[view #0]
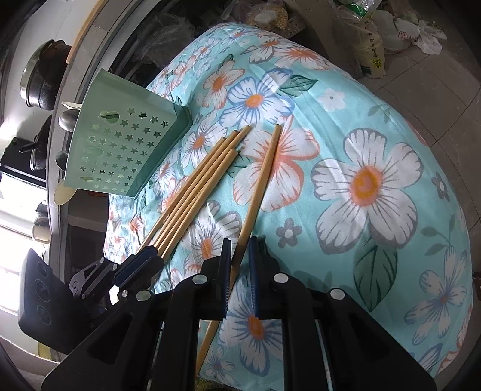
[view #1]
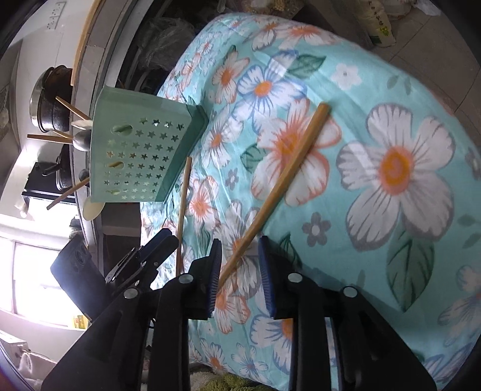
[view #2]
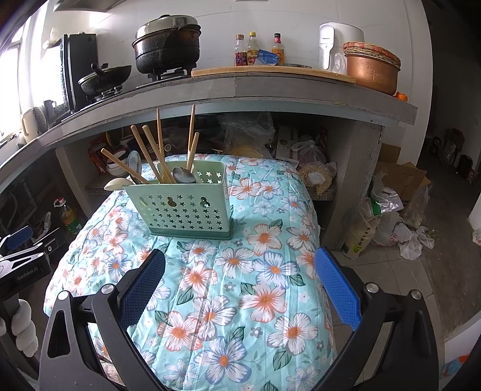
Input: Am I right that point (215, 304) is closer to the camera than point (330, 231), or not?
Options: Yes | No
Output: Yes
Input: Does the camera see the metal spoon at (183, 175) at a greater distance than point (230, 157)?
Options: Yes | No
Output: No
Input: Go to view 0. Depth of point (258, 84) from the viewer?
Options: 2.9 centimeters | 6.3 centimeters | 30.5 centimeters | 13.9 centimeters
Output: 13.9 centimeters
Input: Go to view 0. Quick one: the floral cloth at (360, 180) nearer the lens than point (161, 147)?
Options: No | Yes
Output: Yes
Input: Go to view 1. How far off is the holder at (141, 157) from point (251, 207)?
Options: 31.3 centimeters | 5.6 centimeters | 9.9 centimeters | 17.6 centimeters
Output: 17.6 centimeters
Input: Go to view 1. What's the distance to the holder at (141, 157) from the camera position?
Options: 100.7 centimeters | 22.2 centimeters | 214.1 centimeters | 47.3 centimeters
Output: 22.2 centimeters
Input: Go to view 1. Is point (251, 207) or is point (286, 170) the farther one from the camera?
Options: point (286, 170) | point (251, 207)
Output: point (251, 207)
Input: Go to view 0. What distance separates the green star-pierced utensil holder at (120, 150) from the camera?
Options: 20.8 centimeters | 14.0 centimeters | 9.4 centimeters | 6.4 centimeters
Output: 20.8 centimeters
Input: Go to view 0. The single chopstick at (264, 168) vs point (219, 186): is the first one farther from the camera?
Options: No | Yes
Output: No
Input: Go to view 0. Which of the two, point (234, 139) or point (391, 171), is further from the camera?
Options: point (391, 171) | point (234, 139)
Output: point (234, 139)
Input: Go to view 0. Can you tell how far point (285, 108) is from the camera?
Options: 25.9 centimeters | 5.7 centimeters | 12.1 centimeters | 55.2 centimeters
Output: 12.1 centimeters
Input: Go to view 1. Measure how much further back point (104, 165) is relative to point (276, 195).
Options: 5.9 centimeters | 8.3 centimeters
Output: 8.3 centimeters
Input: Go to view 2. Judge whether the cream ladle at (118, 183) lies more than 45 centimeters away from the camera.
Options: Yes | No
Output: No
